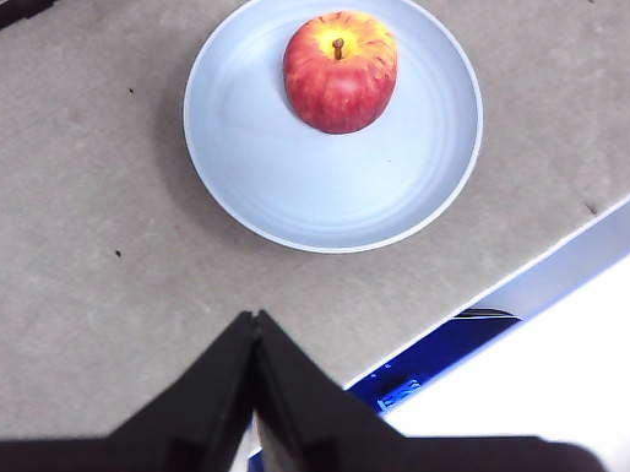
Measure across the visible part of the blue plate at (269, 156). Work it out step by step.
Actual size ≈ 19.9 cm
Edges: (183, 116), (482, 116)
Size in the image = 482 - 183 = 299 px
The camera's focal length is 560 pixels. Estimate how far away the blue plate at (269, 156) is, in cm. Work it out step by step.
Depth = focal length · actual size / size in the image = 560 · 19.9 / 299 = 37.3 cm
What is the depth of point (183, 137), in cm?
39.7
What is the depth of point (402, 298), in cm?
36.0
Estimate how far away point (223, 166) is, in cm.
37.8
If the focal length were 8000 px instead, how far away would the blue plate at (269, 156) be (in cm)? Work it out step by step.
Depth = focal length · actual size / size in the image = 8000 · 19.9 / 299 = 532.4 cm
